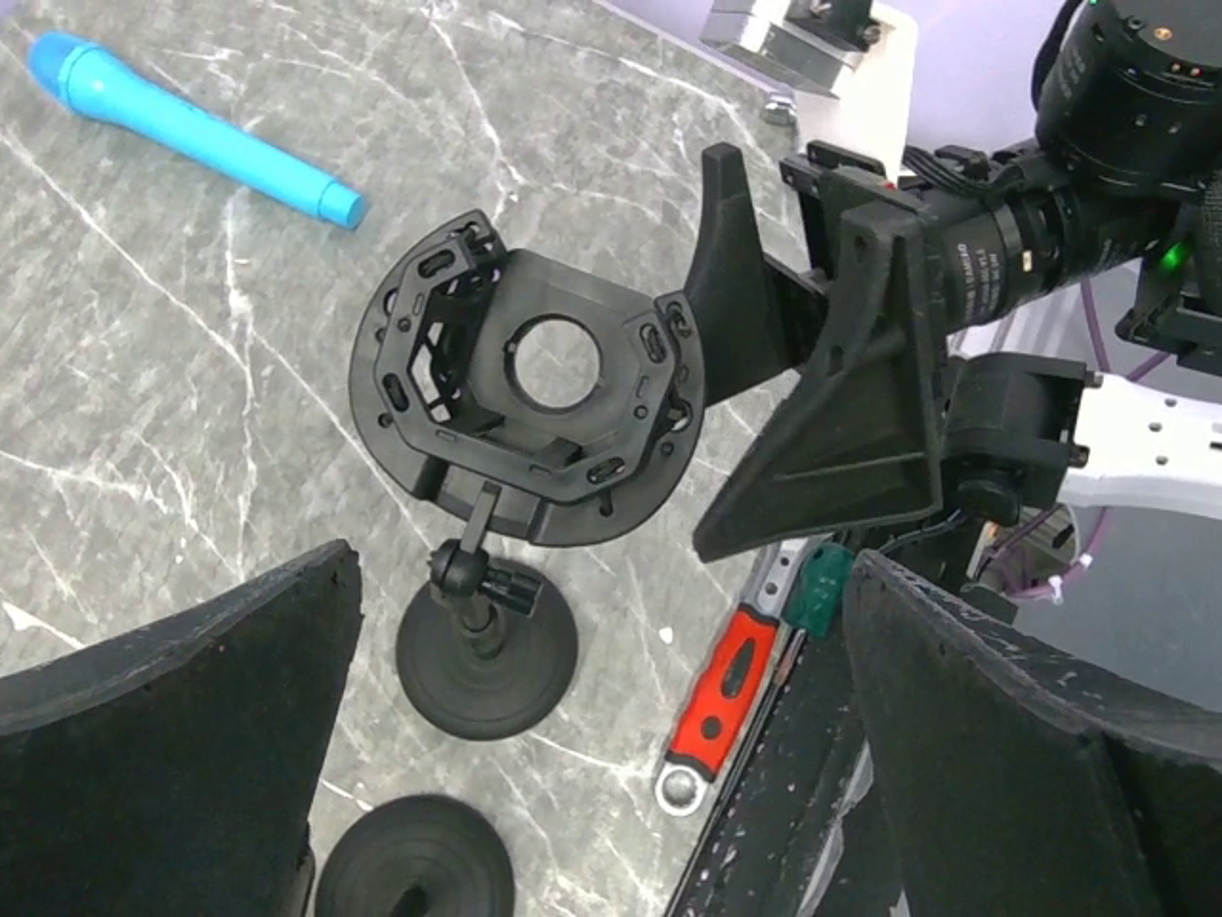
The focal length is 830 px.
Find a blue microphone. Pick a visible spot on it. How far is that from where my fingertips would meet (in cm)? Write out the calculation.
Where the fingertips would meet: pixel (601, 560), depth: about 14.9 cm
Blue microphone: pixel (79, 71), depth: about 54.3 cm
Ahead = object depth - fingertip depth = 54.3 - 14.9 = 39.4 cm
Right of the fingertips: about -36.5 cm
Down from the fingertips: about -27.9 cm
Straight-line distance = sqrt(ahead^2 + right^2 + down^2) = sqrt(39.4^2 + (-36.5)^2 + (-27.9)^2) = 60.5 cm
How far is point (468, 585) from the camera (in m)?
0.251
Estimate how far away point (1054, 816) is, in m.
0.074
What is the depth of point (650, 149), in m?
0.636
